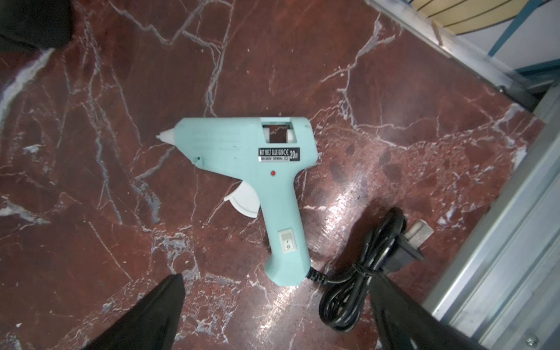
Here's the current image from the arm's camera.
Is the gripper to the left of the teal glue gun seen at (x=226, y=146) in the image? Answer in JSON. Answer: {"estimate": false}
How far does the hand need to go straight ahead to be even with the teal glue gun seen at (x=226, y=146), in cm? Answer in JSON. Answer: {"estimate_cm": 6.4}
